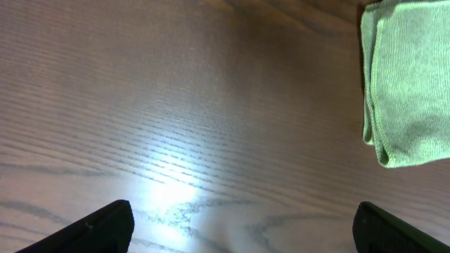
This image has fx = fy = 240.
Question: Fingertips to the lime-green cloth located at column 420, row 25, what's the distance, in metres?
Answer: Something like 0.250m.

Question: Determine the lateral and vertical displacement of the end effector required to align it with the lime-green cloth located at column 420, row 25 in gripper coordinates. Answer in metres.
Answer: The gripper should go 0.170m to the right and 0.059m up.

